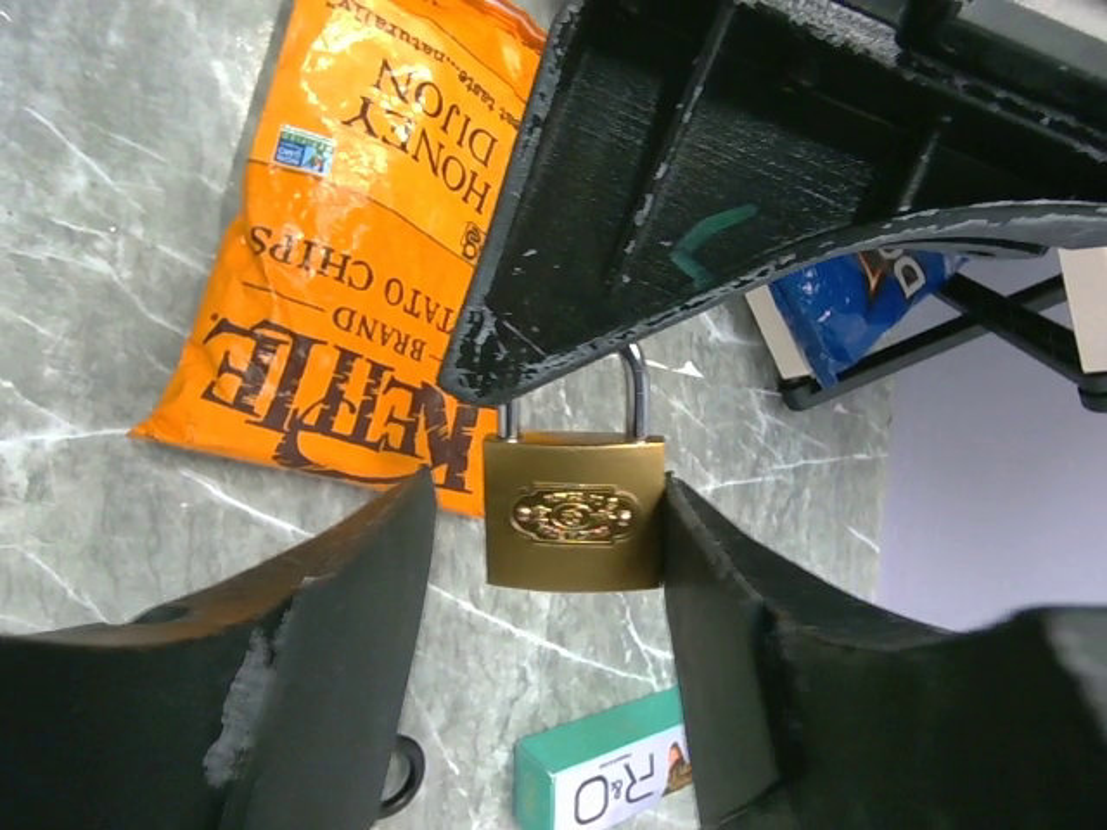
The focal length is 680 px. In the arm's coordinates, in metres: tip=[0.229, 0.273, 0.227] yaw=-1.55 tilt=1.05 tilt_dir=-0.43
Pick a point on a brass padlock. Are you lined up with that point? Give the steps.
Brass padlock: at (575, 512)
Going straight down, the gripper lands at: (541, 495)
Error right in the image ~ -0.003 m
Error up in the image ~ -0.002 m
Image right, in the arm's axes = (cos(yaw), sin(yaw)) = (cos(-1.55), sin(-1.55)) = (0.021, -1.000)
Image up, in the arm's axes = (-sin(yaw), cos(yaw)) = (1.000, 0.021)
Move = error right * image right + error up * image up = -0.003 * (0.021, -1.000) + (-0.002) * (1.000, 0.021) = (-0.002, 0.003) m
Target = tip + move = (0.229, 0.273) + (-0.002, 0.003) = (0.227, 0.276) m
Length of the move = sqrt((-0.002)**2 + 0.003**2) = 0.004 m
Lined up (within 0.02 m)? 0.004 < 0.02, so yes
